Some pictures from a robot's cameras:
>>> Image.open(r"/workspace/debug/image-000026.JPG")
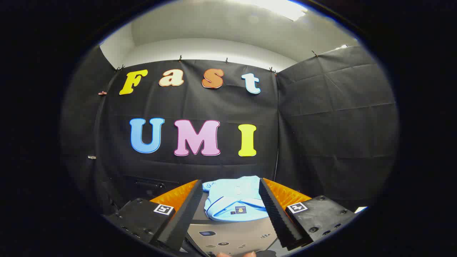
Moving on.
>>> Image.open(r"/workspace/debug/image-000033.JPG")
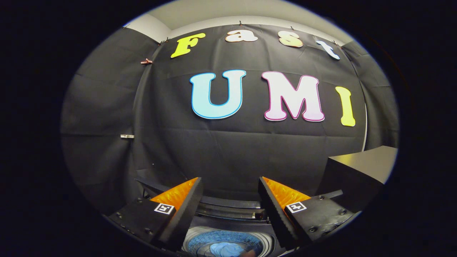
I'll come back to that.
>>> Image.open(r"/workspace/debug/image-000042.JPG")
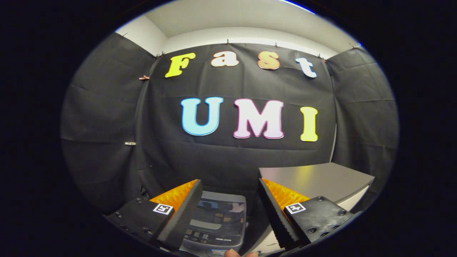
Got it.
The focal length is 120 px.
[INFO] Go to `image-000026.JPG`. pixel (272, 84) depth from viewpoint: 110 cm
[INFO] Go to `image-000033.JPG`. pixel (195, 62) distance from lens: 64 cm
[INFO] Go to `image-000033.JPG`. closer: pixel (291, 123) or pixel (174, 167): Pixel (291, 123)
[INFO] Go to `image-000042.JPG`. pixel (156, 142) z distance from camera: 86 cm
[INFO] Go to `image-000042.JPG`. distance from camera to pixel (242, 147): 81 cm
